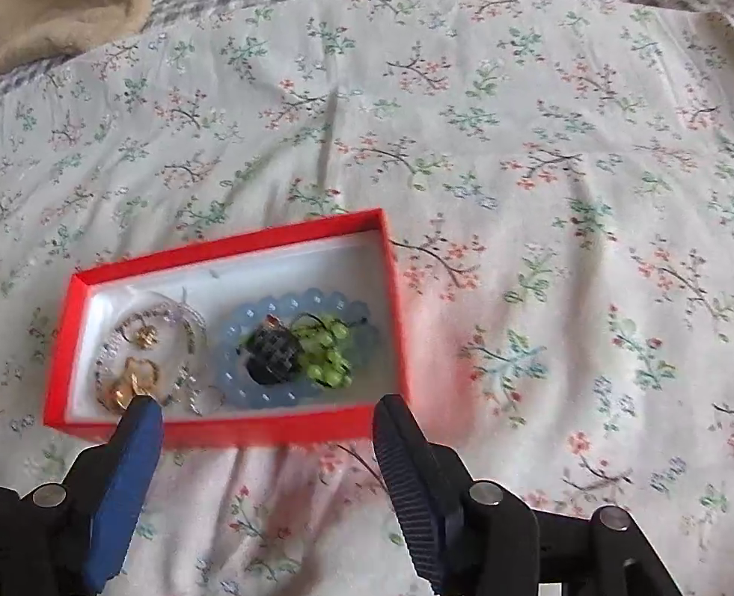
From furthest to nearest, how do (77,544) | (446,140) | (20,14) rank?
(20,14), (446,140), (77,544)

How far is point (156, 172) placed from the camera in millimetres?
350

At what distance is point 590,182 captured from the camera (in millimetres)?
270

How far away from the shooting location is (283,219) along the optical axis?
0.947ft

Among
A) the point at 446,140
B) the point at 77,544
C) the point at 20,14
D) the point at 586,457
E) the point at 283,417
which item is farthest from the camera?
the point at 20,14

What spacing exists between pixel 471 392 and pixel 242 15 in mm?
399

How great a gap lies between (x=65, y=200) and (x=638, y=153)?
478 mm

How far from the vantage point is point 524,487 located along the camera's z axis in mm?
193

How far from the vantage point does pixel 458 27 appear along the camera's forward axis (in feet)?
1.167

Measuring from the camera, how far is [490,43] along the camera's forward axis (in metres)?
0.352

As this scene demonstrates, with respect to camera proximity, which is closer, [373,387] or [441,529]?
[441,529]

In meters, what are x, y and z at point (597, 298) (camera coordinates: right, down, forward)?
(0.129, 0.001, 0.232)

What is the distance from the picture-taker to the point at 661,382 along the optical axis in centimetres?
20.7

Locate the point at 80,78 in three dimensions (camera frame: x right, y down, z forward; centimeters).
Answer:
(-31.2, -25.3, 40.2)

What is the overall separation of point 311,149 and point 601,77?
0.266m

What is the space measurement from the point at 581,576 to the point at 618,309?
20.0 centimetres

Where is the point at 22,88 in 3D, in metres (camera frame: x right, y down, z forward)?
(-0.428, -0.276, 0.422)

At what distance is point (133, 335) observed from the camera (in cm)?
22.9

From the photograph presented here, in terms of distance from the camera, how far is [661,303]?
8.95 inches

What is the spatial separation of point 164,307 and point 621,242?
0.268 m

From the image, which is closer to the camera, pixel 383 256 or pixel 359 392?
pixel 359 392

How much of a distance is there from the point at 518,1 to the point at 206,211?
344mm

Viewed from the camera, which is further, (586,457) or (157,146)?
(157,146)
